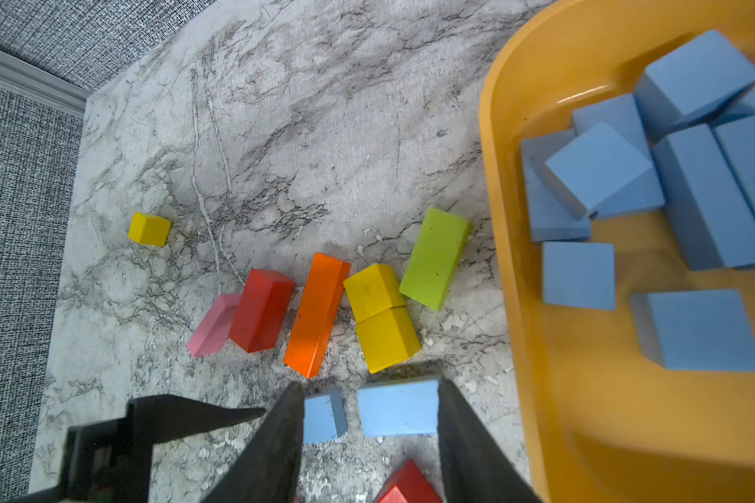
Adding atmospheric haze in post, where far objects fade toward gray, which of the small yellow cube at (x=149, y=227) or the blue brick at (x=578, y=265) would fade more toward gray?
The small yellow cube

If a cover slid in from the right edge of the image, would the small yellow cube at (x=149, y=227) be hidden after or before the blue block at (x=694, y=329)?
After

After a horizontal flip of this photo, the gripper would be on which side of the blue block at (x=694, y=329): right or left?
Right

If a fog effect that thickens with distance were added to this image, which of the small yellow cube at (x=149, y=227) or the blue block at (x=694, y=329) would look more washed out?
The small yellow cube

